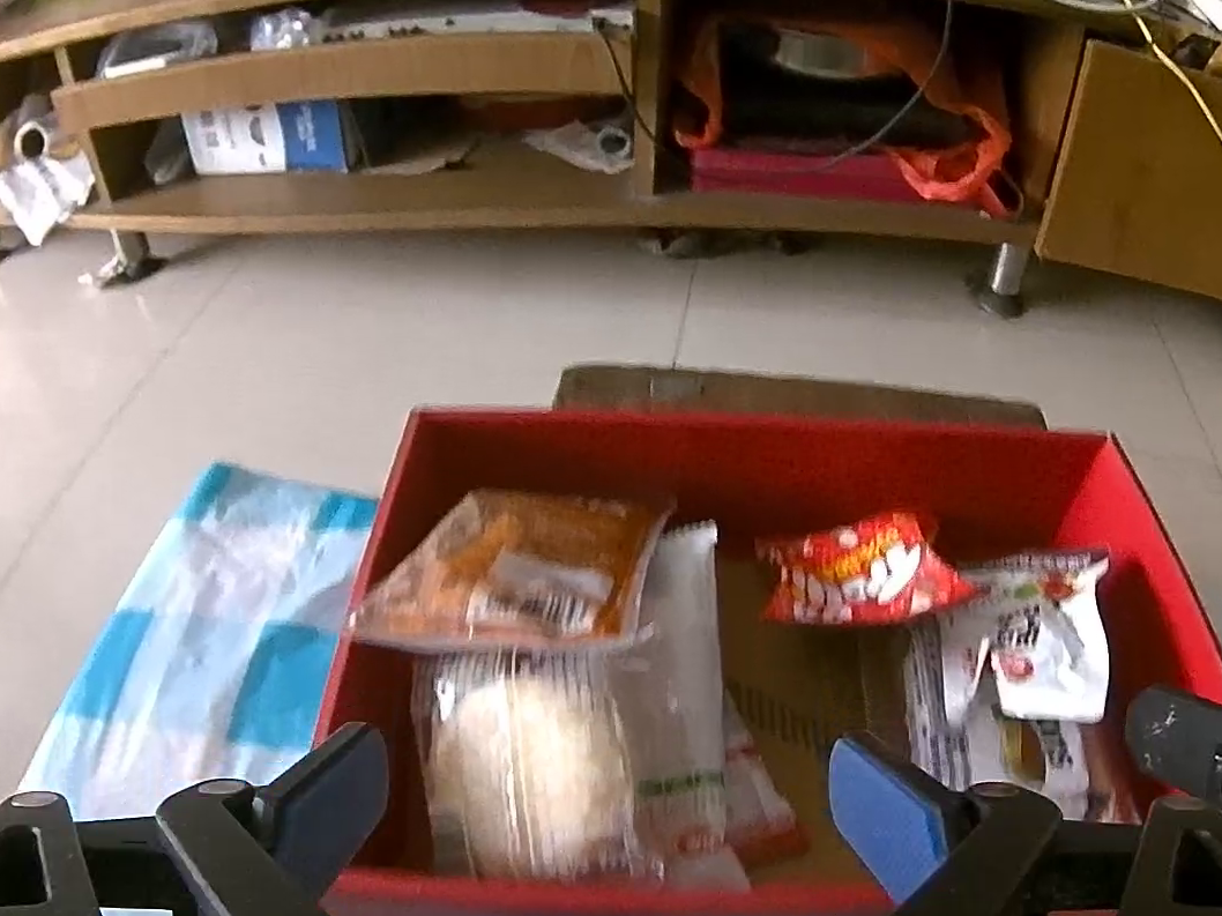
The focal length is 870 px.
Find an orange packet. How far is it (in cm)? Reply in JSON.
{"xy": [518, 573], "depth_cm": 25.2}
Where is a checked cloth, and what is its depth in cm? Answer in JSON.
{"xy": [210, 631], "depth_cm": 32.7}
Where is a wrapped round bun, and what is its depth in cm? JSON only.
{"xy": [523, 780], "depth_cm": 22.3}
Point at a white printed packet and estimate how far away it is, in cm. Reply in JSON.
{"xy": [1044, 642], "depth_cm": 25.2}
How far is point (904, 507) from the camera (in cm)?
33.3
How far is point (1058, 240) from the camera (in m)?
0.740
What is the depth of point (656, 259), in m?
0.964
